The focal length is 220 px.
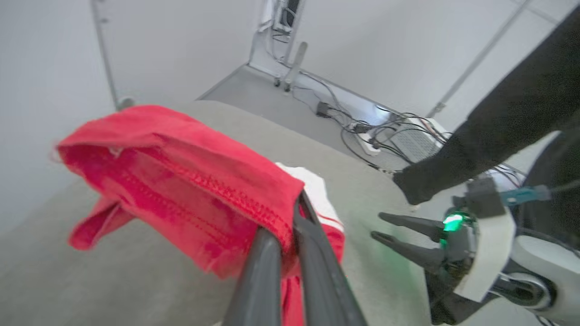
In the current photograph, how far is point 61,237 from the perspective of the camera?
0.215 m

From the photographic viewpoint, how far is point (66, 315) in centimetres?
17.5

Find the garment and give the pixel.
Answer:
[181, 181]

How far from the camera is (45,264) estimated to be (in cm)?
19.5

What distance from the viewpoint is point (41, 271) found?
0.190 m

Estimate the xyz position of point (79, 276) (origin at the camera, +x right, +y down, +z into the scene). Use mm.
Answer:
(-193, 110, 197)

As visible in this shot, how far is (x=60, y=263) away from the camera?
0.199 m

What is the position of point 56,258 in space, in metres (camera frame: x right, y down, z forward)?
(-0.220, 0.096, 0.201)

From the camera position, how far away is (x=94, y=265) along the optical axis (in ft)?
0.678

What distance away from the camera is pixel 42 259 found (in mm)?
197

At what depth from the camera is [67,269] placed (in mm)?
197
